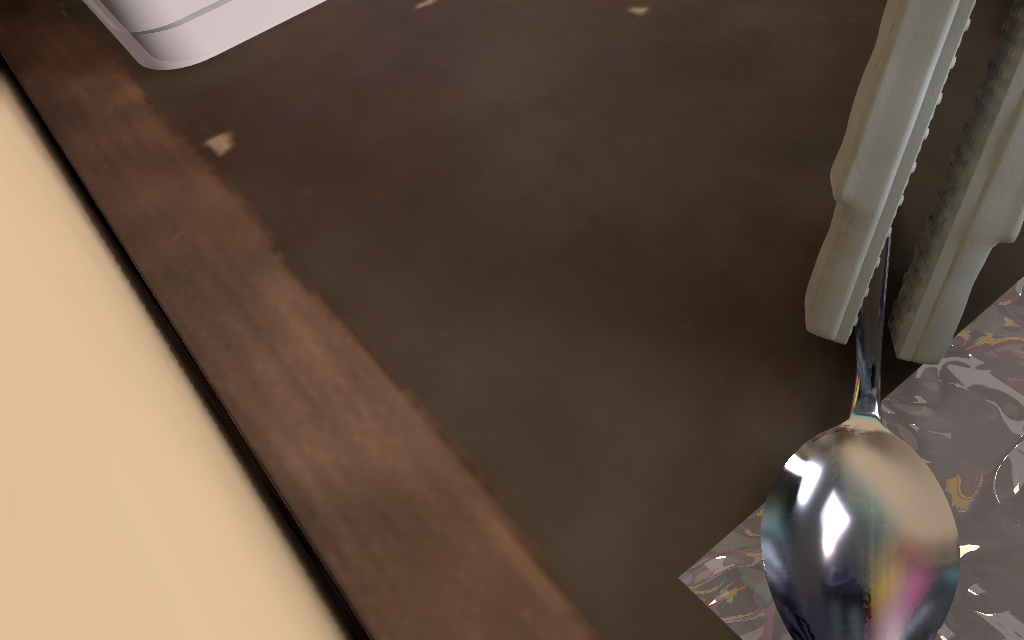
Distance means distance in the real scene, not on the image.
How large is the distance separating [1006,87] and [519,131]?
0.623ft

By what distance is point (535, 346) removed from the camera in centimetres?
28.3

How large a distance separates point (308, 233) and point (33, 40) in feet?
0.908

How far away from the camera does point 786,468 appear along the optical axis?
22.2 centimetres

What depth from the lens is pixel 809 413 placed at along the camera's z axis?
24.8cm

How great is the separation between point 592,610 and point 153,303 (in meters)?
0.341

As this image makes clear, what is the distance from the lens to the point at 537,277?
0.303 metres

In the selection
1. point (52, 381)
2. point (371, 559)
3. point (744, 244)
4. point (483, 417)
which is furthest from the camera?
point (744, 244)

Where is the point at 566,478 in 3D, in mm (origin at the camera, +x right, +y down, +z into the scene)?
(15, 43, 249)

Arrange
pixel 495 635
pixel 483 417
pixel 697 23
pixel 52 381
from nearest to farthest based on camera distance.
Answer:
pixel 52 381
pixel 495 635
pixel 483 417
pixel 697 23

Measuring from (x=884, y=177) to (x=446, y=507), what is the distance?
0.461 feet

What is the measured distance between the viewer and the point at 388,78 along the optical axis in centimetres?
40.6

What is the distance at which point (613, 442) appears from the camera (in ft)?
0.832

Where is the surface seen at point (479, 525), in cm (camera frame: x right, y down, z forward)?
(-0.9, 5.5, 24.4)

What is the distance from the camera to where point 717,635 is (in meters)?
0.212

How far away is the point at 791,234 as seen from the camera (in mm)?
295

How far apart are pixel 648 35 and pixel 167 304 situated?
0.737ft

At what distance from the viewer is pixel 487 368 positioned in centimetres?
28.1

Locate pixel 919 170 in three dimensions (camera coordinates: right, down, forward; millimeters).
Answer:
(135, -50, 303)

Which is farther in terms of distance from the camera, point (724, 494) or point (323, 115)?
point (323, 115)

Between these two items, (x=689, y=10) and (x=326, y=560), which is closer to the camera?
(x=326, y=560)

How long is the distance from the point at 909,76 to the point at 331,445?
0.601 feet

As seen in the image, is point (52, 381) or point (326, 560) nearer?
point (52, 381)
